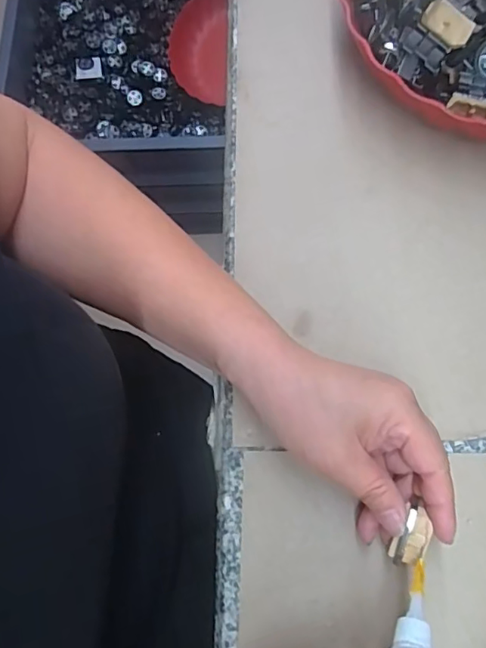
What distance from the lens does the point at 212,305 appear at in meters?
0.29

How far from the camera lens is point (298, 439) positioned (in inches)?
10.79

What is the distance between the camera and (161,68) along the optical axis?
1.00 meters

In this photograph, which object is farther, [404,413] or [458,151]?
[458,151]

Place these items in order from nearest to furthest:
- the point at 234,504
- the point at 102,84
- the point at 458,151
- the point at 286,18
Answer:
the point at 234,504 → the point at 458,151 → the point at 286,18 → the point at 102,84

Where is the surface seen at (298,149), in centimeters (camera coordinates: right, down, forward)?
(4.1, -12.7, 37.5)

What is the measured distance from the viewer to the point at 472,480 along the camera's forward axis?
1.028ft

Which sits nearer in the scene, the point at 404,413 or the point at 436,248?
the point at 404,413

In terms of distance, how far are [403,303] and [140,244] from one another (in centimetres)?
17.0

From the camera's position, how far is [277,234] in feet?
1.18

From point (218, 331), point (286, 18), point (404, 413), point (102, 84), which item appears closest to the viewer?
point (404, 413)

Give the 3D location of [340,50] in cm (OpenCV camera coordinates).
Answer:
(7.6, -21.1, 39.0)

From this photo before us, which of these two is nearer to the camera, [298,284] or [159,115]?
[298,284]

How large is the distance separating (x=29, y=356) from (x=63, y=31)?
1.01 metres

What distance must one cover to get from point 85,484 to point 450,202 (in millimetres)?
284

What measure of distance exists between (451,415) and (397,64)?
0.761 ft

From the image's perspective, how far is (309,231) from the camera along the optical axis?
0.36m

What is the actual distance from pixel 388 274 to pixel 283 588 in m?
0.20

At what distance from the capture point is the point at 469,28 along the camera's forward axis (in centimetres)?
31.1

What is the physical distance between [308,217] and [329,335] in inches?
3.34

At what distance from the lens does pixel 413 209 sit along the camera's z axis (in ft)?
1.16

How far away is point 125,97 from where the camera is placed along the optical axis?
0.98 metres

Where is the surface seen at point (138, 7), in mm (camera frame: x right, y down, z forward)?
(-197, -611, 1009)
